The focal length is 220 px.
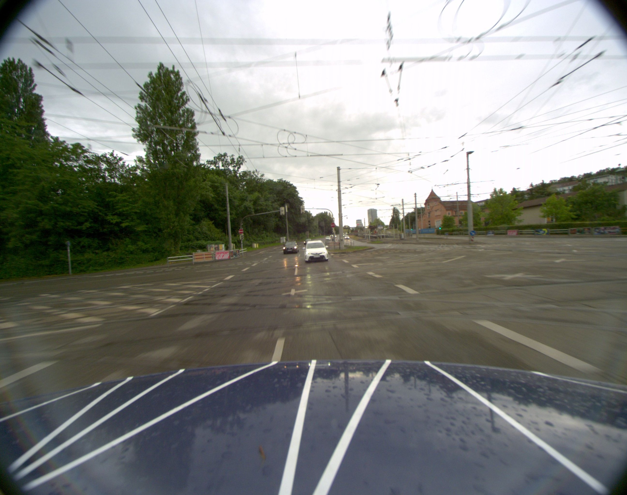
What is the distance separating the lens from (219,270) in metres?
15.2

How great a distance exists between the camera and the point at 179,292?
858 centimetres

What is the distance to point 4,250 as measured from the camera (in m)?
19.2

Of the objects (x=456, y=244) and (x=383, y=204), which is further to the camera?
(x=383, y=204)

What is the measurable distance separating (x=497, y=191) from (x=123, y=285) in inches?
2510

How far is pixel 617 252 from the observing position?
7337 millimetres

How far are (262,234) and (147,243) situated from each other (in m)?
29.6

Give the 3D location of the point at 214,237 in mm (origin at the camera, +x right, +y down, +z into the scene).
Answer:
(-16048, -2039, 35358)

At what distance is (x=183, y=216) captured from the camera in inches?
1032

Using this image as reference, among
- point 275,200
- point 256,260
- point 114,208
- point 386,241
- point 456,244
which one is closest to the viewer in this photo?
point 456,244

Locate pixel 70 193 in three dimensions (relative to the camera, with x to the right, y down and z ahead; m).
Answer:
(-24.23, -5.63, 21.88)

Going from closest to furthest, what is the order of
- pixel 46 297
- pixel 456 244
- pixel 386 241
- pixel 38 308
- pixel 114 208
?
pixel 38 308 < pixel 46 297 < pixel 456 244 < pixel 386 241 < pixel 114 208

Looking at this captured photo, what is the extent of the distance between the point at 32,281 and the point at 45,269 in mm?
5003

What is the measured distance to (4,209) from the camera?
1697 cm

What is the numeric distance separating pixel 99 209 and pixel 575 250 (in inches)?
1353

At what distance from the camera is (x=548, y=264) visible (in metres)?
6.06

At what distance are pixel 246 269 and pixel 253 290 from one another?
24.7ft

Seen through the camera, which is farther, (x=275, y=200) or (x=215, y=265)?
(x=275, y=200)

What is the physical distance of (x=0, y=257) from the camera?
18.3m

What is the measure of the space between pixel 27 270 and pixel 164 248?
980cm

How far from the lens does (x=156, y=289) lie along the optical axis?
9.47 meters

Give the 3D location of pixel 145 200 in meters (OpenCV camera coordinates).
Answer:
(-18.00, -5.27, 23.48)

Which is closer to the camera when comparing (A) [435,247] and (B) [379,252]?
(B) [379,252]
